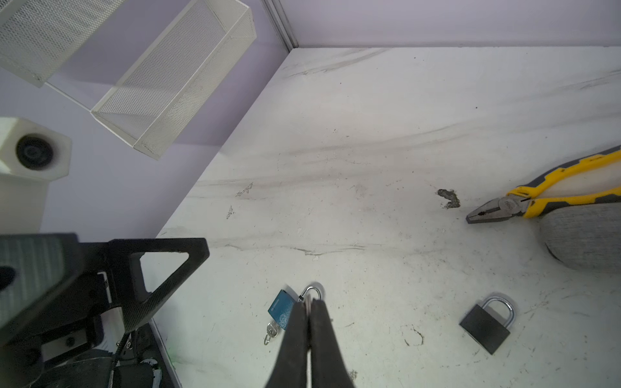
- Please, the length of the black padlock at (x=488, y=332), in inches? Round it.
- 2 inches
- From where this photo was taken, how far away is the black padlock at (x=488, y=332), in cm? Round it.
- 22 centimetres
